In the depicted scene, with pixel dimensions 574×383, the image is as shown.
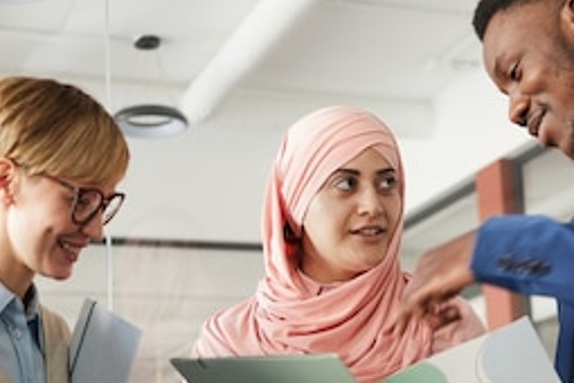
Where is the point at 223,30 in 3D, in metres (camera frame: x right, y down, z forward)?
(-0.13, -0.33, 2.60)

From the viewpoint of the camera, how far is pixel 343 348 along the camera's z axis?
199 centimetres

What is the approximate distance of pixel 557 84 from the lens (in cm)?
186

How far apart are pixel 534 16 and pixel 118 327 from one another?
767mm

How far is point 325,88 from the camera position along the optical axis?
2673 mm

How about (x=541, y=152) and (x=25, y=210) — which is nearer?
(x=25, y=210)

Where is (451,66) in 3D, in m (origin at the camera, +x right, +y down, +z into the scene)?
(0.36, -0.27, 2.79)

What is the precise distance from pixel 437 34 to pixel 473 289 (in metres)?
0.58

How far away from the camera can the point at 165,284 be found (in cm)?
235

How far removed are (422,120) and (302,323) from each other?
825mm

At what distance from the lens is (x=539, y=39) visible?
6.21ft

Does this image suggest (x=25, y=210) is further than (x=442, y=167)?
No

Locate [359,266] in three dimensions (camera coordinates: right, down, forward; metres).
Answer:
(0.12, 0.12, 2.04)

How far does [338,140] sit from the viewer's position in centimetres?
211

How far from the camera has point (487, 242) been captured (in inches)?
63.7

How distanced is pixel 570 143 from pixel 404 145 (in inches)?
32.6

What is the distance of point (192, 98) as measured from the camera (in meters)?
2.52

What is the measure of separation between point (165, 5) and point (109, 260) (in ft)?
1.87

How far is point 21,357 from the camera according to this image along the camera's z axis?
1.69 m

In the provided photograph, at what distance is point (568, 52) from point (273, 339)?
643 millimetres
